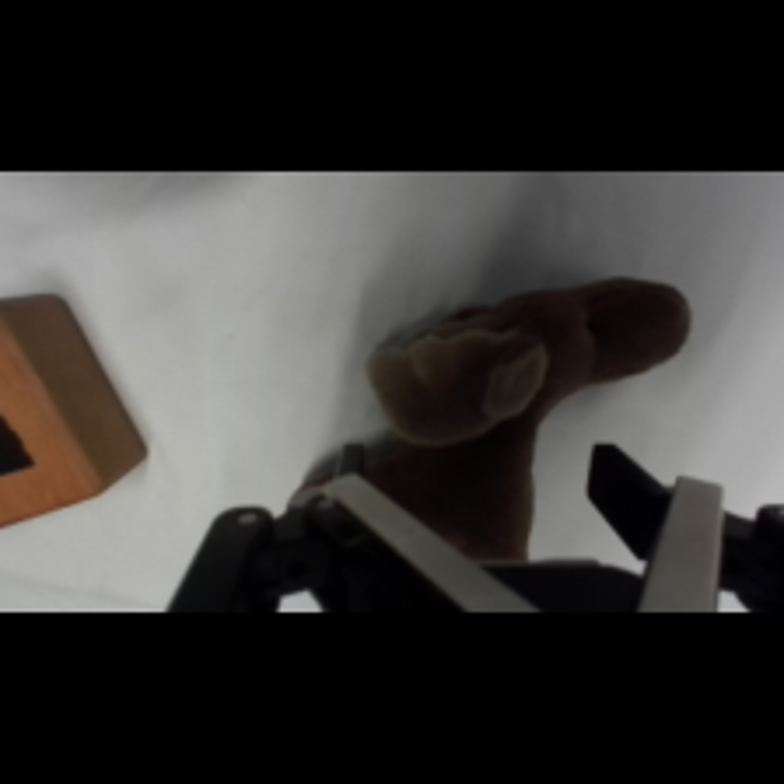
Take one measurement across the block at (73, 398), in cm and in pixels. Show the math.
Real span ≈ 8.3 cm
Opposite edges: (73, 313), (73, 502)
Span in pixels = 502 - 313 = 189 px
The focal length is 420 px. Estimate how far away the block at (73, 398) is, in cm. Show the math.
Distance = focal length * real span / span in pixels = 420 * 8.3 / 189 = 18.4 cm
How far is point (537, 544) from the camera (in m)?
0.216
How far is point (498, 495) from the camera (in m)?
0.145
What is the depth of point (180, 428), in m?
0.203
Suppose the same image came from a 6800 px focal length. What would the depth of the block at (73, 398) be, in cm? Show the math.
Distance = focal length * real span / span in pixels = 6800 * 8.3 / 189 = 298.6 cm
